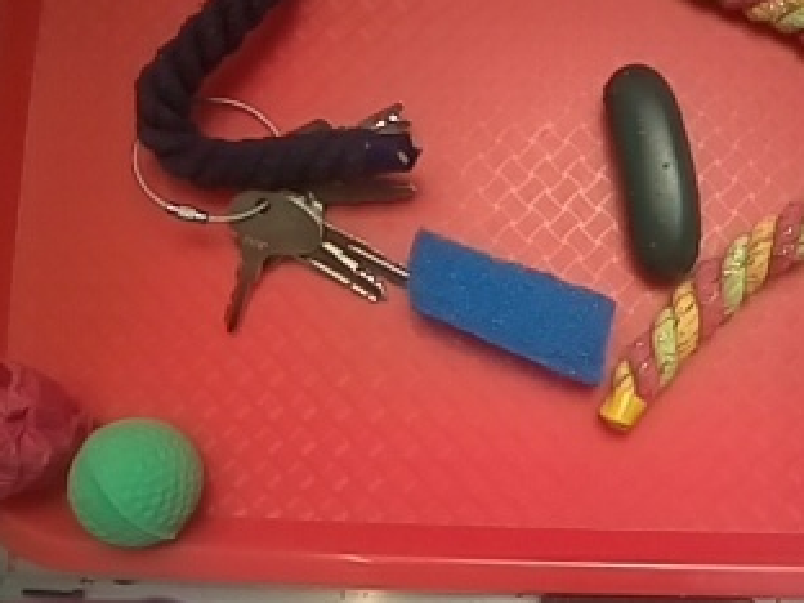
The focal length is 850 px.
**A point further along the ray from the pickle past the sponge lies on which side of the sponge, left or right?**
left

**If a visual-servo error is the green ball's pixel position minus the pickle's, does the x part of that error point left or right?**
left

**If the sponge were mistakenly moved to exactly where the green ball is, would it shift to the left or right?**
left

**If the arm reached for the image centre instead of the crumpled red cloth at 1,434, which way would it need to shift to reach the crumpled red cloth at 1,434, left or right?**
left

